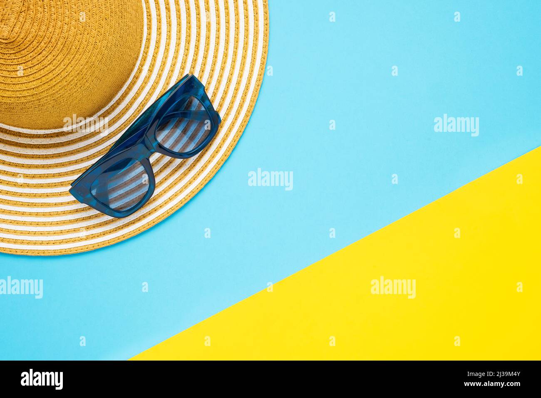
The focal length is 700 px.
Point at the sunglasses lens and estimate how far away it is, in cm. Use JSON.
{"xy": [122, 185], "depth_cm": 60.9}
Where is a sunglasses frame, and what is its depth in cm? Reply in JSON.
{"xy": [146, 143], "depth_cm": 59.5}
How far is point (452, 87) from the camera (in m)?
0.66
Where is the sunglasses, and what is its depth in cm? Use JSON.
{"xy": [145, 139], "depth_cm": 59.3}
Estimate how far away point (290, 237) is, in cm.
65.4
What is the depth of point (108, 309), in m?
0.65
